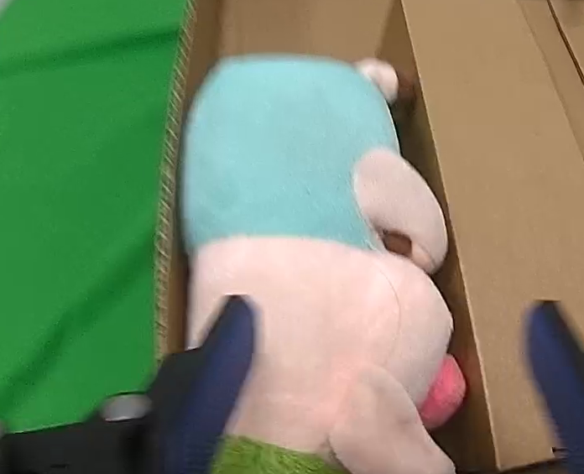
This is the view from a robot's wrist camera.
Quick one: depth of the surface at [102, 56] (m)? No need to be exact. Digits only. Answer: 0.45
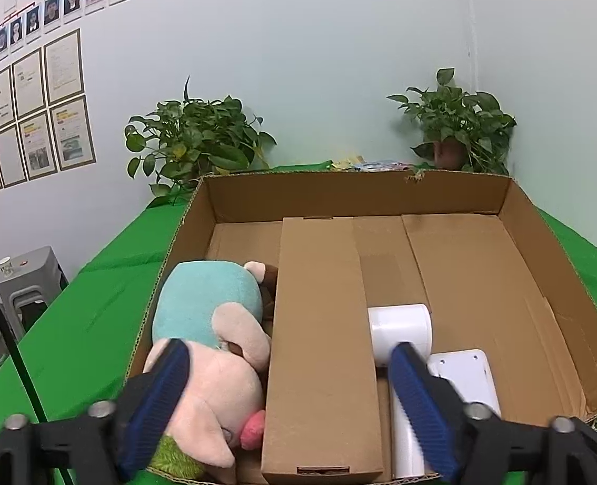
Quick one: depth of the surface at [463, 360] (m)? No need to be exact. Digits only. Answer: 0.26
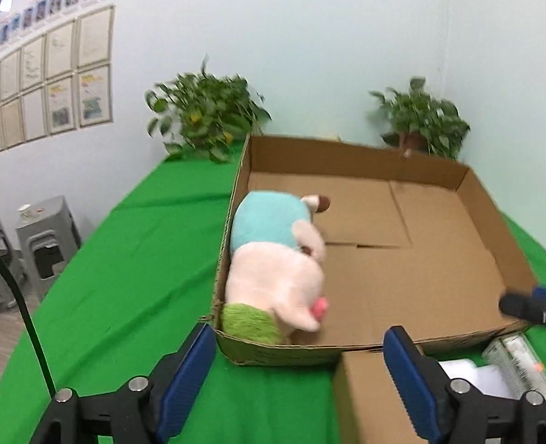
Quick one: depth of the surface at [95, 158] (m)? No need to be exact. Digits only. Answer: 1.38
